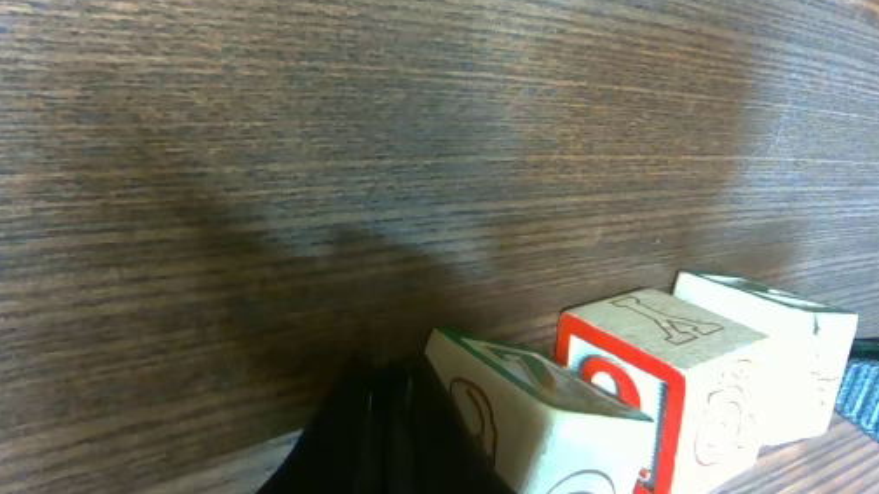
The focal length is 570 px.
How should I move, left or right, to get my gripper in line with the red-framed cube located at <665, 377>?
Right.

